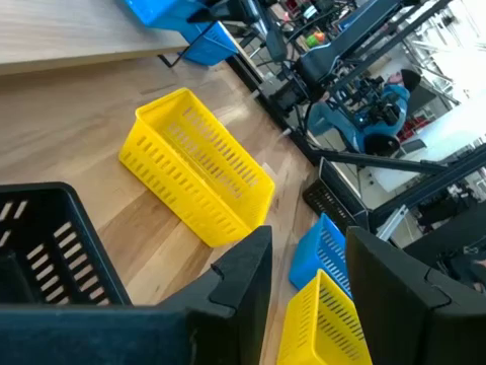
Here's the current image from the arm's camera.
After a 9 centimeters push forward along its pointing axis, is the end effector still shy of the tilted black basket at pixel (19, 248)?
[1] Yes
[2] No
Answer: [2]
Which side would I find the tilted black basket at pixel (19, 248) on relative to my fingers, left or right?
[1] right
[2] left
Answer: [2]
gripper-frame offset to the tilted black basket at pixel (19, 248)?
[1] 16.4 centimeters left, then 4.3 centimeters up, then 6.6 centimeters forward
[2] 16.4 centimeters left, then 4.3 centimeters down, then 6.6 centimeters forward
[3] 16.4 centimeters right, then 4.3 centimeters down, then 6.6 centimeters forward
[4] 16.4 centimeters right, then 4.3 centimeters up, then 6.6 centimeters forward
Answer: [2]
